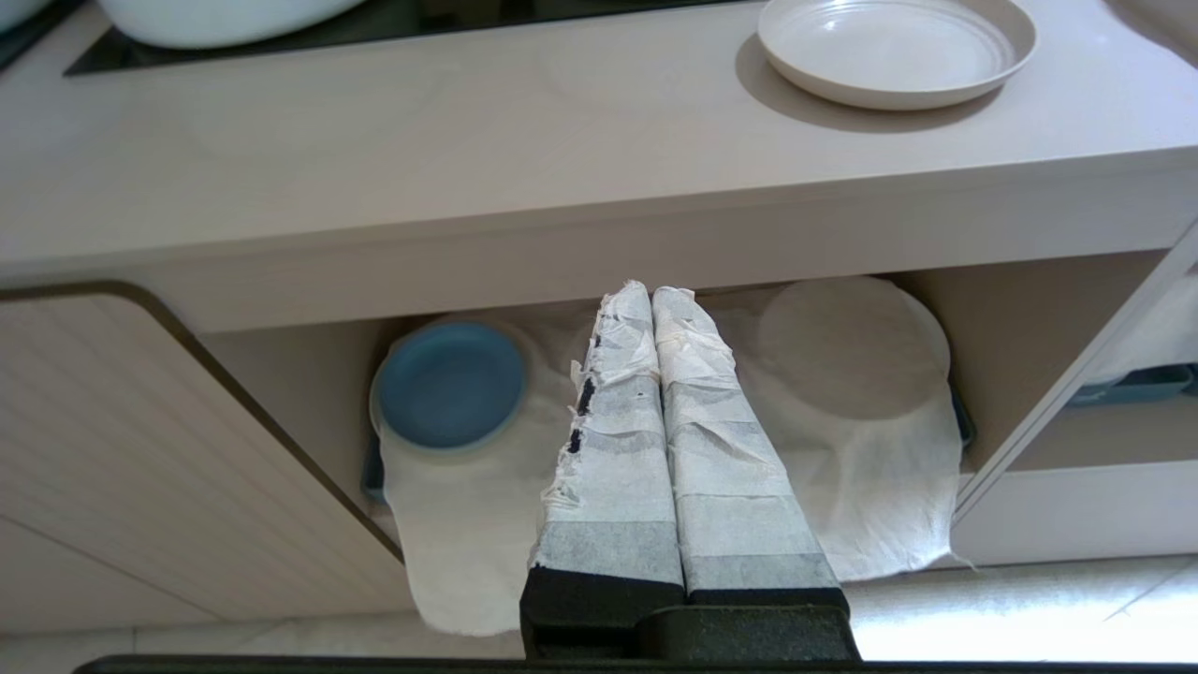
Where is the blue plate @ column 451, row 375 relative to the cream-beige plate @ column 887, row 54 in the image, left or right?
Left
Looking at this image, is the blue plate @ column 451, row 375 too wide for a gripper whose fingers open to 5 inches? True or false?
True
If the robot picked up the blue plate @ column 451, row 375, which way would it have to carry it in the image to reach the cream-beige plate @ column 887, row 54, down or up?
Up
